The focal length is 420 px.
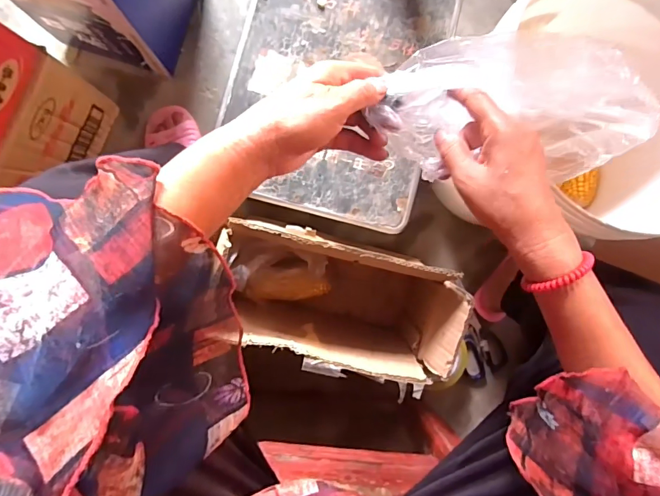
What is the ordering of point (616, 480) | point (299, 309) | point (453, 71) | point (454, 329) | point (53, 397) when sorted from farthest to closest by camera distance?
point (299, 309), point (454, 329), point (453, 71), point (616, 480), point (53, 397)

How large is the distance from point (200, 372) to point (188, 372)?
0.036 ft

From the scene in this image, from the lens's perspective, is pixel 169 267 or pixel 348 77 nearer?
pixel 169 267

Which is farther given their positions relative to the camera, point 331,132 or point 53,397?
point 331,132

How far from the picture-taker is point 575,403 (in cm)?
26.4

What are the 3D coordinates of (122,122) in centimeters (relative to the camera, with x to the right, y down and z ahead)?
(-33.1, -20.8, 71.5)

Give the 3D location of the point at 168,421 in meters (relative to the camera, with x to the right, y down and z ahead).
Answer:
(-0.104, 0.112, 0.305)

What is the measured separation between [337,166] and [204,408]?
0.408 m

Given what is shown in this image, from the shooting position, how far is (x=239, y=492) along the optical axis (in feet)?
1.148

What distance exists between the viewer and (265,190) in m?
0.635

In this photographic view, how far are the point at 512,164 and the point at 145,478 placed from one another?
12.18 inches

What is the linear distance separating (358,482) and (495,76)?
1.384 feet

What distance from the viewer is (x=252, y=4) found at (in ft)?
2.034

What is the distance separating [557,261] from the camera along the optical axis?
0.263m

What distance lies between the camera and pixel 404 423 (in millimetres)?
683

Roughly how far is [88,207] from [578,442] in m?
0.325

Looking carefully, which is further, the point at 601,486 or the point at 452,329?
the point at 452,329

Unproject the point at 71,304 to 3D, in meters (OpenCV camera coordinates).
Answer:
(-0.125, 0.026, 0.228)

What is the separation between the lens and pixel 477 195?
0.280m

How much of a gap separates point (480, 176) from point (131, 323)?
22.9 cm

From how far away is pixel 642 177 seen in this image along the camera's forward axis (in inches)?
20.91

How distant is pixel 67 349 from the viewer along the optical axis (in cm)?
22.8

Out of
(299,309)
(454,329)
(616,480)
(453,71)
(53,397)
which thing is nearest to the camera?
(53,397)
